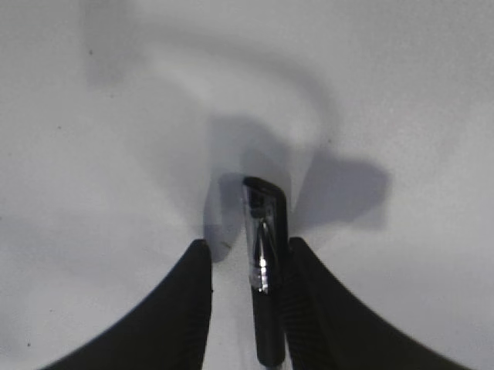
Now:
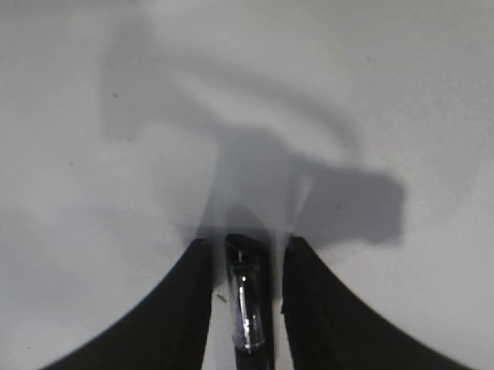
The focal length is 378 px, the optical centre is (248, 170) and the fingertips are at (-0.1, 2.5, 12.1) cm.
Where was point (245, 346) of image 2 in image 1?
[261, 286]
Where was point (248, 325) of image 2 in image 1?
[265, 266]
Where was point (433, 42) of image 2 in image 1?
out of view
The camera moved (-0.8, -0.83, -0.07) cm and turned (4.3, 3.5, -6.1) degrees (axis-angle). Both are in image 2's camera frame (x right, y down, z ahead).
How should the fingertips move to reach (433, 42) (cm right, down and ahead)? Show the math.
Same point in image 1: out of view, so can't triangulate
Depth by eye ≈ 10.4 cm
Right of the camera = (x - centre x) × depth / focal length = (433 - 248) × 10.4 / 378 = 5.1 cm
Down from the camera = (y - centre y) × depth / focal length = (42 - 170) × 10.4 / 378 = -3.5 cm
Offset = (right, down, depth) - fingertips = (5.1, -3.5, 10.4) - (-0.1, 2.5, 12.1) = (5.2, -6.0, -1.7) cm
Between the fingers? no
